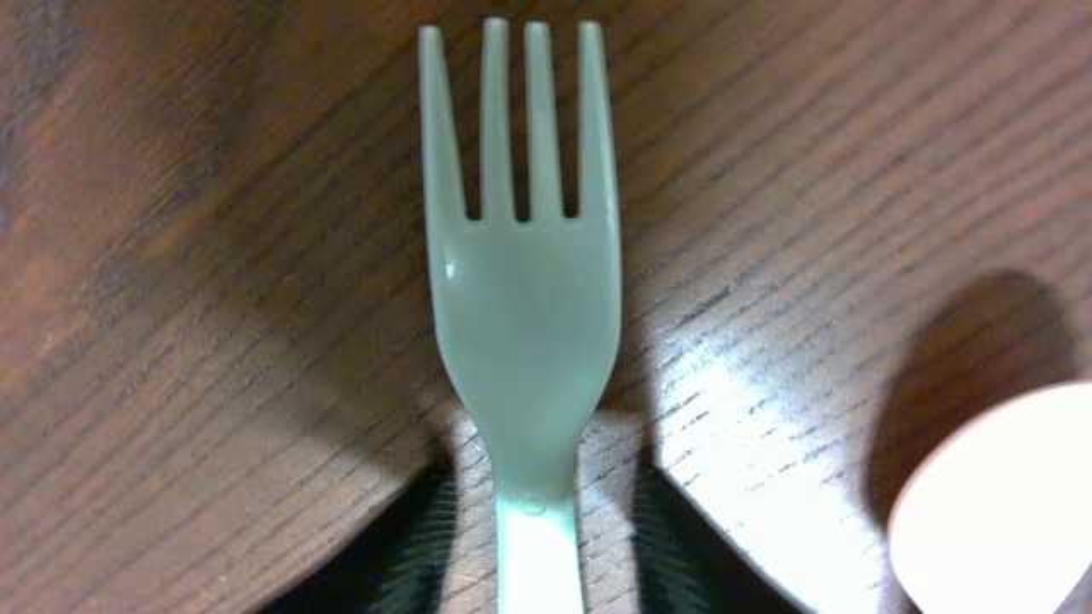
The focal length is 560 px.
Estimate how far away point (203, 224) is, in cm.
7.6
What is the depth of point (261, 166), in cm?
7.2
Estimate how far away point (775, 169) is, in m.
0.07
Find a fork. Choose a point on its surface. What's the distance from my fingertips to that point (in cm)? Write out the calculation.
Where the fingertips would meet: at (539, 507), depth ≈ 9.5 cm
Fork: at (524, 275), depth ≈ 7.2 cm
Ahead = object depth - fingertip depth = 7.2 - 9.5 = -2.3 cm
Right of the fingertips ≈ -0.2 cm
Down from the fingertips ≈ -3.9 cm
Distance = √(ahead² + right² + down²) = √((-2.3)² + (-0.2)² + (-3.9)²) = 4.5 cm
